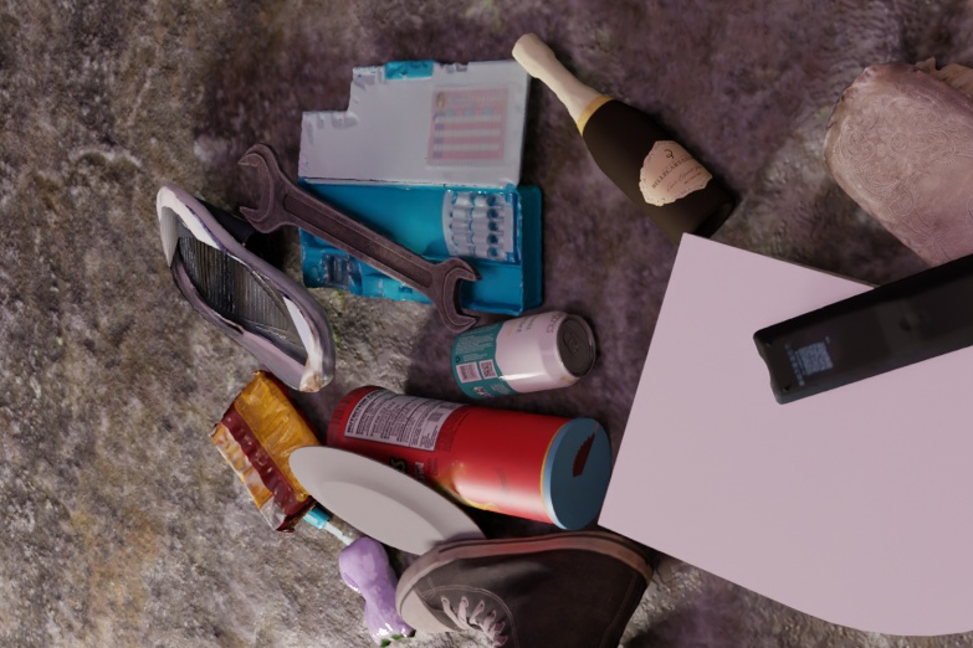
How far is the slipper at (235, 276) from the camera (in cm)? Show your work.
Edges: (157, 191), (327, 385)
Physical span across the line of sight ~ 22.3 cm
Apparent span = sqrt((327 - 157)**2 + (385 - 191)**2) = 258 px
Focal length ~ 1140 px
Distance = focal length * physical span / apparent span = 1140 * 22.3 / 258 = 98.5 cm
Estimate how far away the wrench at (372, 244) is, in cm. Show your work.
Edges: (255, 178), (492, 316)
Physical span across the line of sight ~ 21.4 cm
Apparent span = sqrt((492 - 255)**2 + (316 - 178)**2) = 274 px
Distance = focal length * physical span / apparent span = 1140 * 21.4 / 274 = 89.0 cm
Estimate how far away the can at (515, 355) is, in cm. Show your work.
Edges: (451, 366), (596, 342)
Physical span across the line of sight ~ 10.8 cm
Apparent span = sqrt((596 - 451)**2 + (366 - 342)**2) = 147 px
Distance = focal length * physical span / apparent span = 1140 * 10.8 / 147 = 83.8 cm
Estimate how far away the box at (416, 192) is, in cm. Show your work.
Edges: (420, 61), (420, 302)
Physical span across the line of sight ~ 18.3 cm
Apparent span = 302 - 61 = 241 px
Distance = focal length * physical span / apparent span = 1140 * 18.3 / 241 = 86.6 cm
